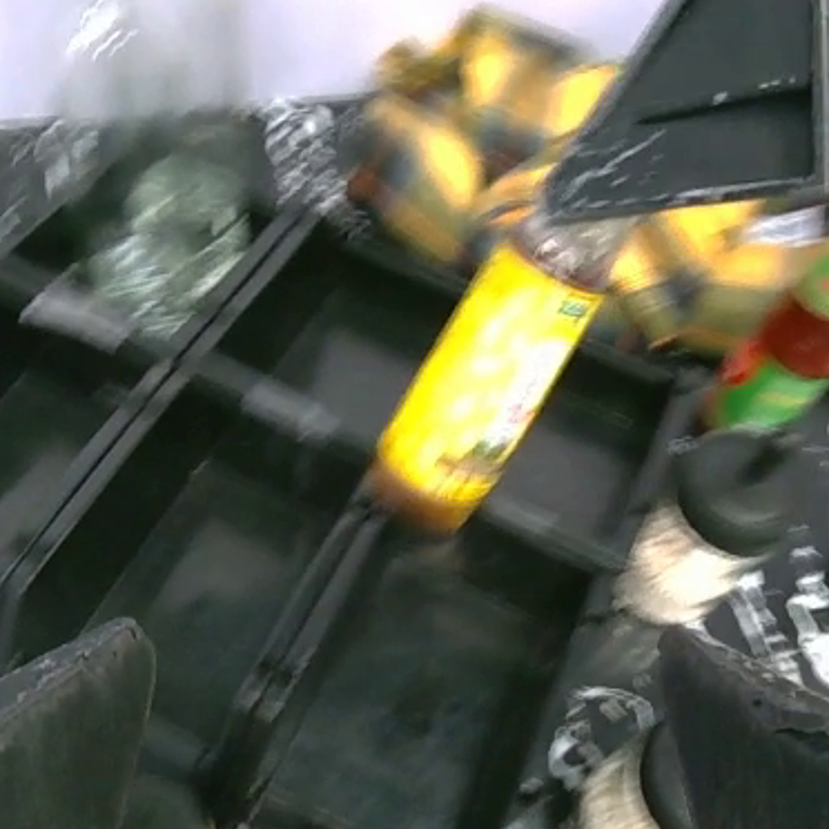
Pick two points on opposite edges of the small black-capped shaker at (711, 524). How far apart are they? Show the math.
True span ~ 5.4 cm
Endpoints: (663, 501), (770, 552)
Span in the image = sqrt((770 - 663)**2 + (552 - 501)**2) = 119 px
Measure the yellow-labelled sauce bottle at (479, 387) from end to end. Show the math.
True span ~ 11.6 cm
Endpoints: (404, 516), (576, 225)
Span in the image = sqrt((576 - 404)**2 + (516 - 225)**2) = 338 px
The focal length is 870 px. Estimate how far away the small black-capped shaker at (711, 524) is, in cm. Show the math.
Depth = focal length * true span / span in the image = 870 * 5.4 / 119 = 39.5 cm
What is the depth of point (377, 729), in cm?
43.8
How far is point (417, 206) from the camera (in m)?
0.558
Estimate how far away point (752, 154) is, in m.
0.214
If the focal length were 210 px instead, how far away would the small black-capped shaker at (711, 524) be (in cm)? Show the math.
Depth = focal length * true span / span in the image = 210 * 5.4 / 119 = 9.5 cm
